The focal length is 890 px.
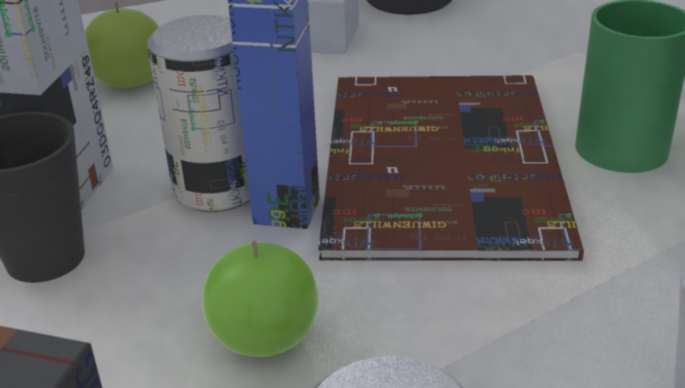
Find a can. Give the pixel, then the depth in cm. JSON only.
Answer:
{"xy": [200, 111], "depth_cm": 57.2}

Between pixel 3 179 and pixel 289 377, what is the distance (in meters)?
0.198

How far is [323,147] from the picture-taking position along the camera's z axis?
0.688 metres

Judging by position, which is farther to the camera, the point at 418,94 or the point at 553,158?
the point at 418,94

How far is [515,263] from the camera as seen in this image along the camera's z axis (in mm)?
561

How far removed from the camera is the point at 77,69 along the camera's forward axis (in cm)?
60.5

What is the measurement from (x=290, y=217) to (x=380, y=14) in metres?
0.371

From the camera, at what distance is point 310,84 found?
1.875 feet

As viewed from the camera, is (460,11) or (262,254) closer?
(262,254)

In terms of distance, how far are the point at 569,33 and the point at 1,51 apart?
0.526m

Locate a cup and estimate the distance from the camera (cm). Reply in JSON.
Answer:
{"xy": [39, 197], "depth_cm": 52.3}

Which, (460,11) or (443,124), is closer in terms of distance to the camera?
(443,124)

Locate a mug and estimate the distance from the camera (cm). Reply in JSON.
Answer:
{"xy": [632, 85], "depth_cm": 60.6}

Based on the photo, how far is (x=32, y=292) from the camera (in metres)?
0.555

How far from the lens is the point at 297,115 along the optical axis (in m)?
0.551

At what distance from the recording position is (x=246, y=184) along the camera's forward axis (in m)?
0.615

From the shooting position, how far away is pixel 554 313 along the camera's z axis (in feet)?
1.714

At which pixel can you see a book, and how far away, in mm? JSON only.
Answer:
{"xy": [444, 173], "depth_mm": 635}

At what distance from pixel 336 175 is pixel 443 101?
13.8 cm

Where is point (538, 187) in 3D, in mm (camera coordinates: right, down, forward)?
(136, -5, 616)

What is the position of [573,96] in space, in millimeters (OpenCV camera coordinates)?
(192, -81, 743)
